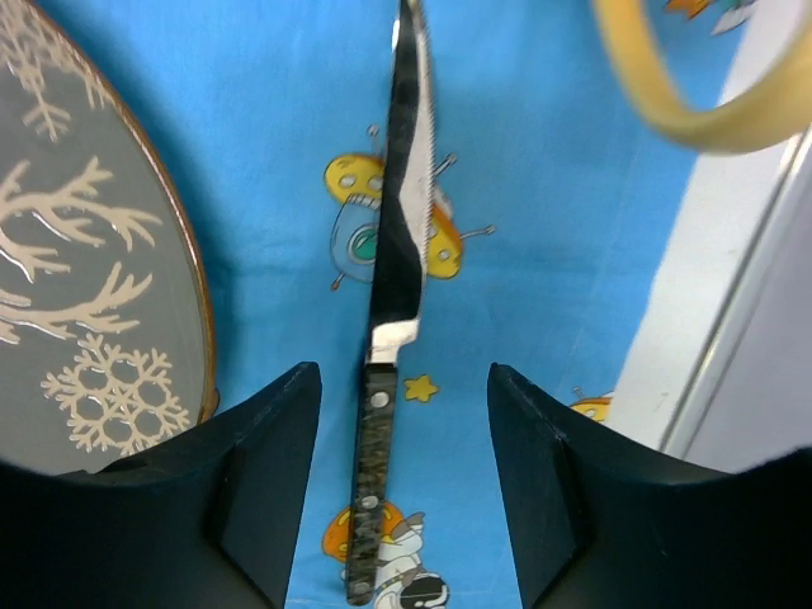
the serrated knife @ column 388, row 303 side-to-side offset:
left: 0.4 cm
